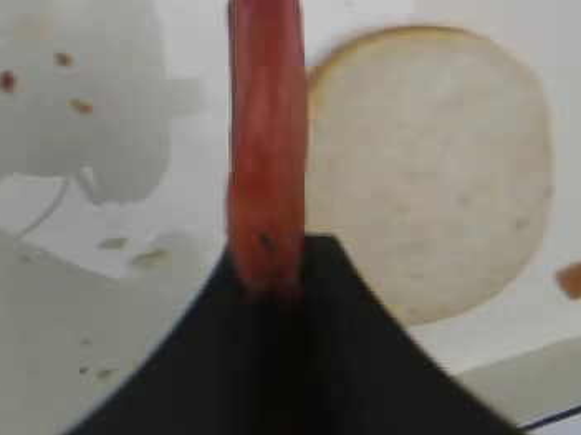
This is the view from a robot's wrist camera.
Is the distance from the camera to pixel (118, 177) greater than the distance to pixel (401, 432)? Yes or no? Answer: Yes.
whats closer to the camera pixel (548, 412) or pixel (176, 40) Answer: Pixel (176, 40).
Range to pixel (106, 371), in inches? Answer: 9.6 inches.
please estimate depth for pixel (15, 224)
Answer in inches. Answer: 8.7 inches.
Find the depth of pixel (179, 40). Answer in inches. Answer: 8.7 inches.
